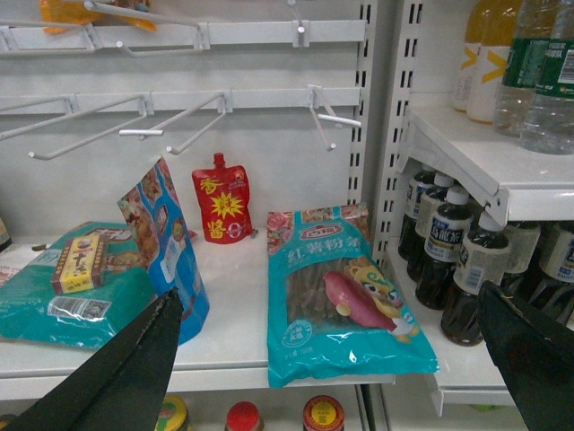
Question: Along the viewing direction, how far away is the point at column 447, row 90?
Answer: 641 millimetres

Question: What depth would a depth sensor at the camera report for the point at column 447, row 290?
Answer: 594 millimetres

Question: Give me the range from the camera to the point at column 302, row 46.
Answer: 569 millimetres

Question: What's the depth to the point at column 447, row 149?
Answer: 461 millimetres

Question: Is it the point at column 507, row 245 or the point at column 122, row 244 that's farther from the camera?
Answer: the point at column 122, row 244

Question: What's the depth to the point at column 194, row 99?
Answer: 607 millimetres

